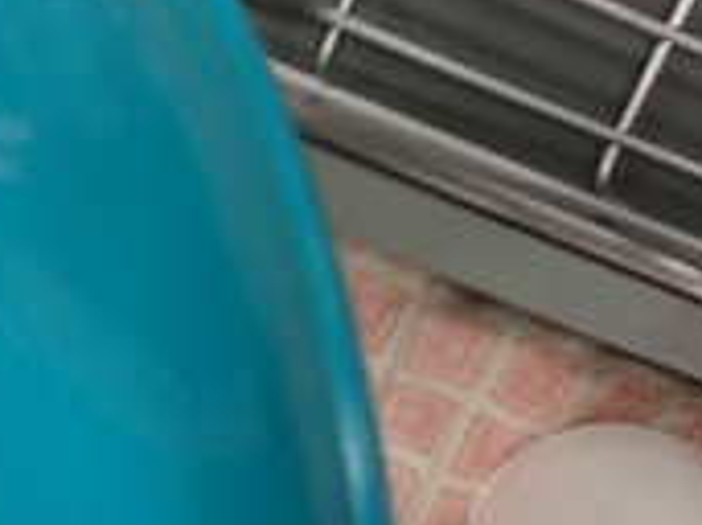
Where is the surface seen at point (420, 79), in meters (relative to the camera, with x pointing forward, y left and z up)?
(0.345, -0.019, 0.050)

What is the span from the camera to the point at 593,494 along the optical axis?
0.285 metres

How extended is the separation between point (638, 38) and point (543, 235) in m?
0.099

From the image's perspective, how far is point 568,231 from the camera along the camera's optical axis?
0.910 ft

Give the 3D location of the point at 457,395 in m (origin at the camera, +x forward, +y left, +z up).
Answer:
(0.305, -0.026, -0.032)

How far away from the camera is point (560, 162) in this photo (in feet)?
1.157

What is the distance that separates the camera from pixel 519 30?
1.145 ft

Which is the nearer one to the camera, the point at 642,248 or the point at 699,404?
the point at 642,248

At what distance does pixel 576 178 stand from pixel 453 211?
91 mm

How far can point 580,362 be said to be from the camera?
305mm

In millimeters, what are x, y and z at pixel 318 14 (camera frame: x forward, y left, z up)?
(340, 9, 68)

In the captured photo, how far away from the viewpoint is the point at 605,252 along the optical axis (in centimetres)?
27.9

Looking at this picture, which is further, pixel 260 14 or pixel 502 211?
pixel 260 14

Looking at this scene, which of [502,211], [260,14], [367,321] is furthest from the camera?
[260,14]

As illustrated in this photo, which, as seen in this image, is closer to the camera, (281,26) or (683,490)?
(683,490)

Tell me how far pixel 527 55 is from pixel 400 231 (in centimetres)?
9.9

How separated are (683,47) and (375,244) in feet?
0.405

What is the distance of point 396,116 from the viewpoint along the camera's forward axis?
1.003ft

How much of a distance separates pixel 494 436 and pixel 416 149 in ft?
0.256

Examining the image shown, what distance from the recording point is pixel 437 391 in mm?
305

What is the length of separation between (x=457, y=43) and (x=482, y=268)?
0.094m

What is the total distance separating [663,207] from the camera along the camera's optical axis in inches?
14.10

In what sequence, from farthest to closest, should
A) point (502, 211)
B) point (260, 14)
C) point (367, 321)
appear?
point (260, 14) > point (367, 321) > point (502, 211)
